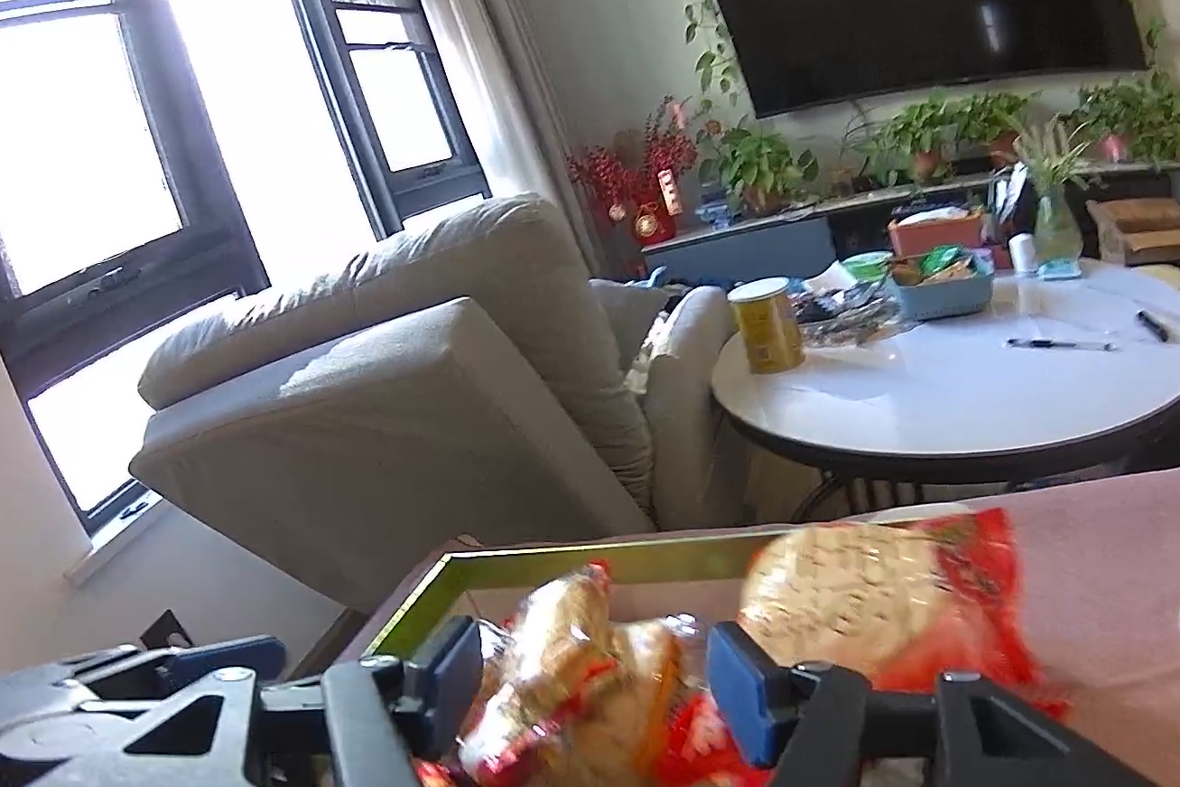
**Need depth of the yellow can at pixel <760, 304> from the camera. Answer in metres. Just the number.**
0.835

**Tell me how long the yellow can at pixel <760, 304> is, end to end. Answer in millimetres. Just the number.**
126

